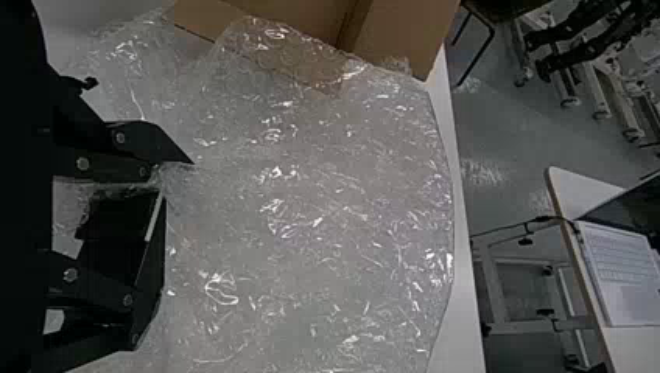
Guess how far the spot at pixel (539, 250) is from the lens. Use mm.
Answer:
~1859 mm
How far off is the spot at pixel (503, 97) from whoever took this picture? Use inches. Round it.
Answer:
~94 in
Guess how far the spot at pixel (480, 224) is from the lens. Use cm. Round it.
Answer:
~175 cm
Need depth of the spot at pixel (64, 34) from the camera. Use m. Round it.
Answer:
~0.29 m
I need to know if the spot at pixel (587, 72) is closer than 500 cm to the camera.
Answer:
yes
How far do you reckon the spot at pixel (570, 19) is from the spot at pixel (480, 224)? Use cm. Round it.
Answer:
~186 cm
